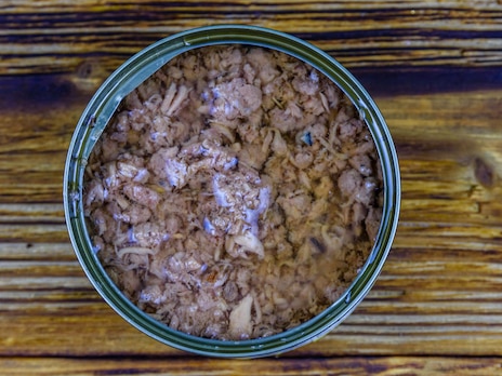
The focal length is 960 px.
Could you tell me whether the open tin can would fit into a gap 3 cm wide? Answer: No.
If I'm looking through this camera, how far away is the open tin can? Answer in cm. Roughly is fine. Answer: 24 cm.
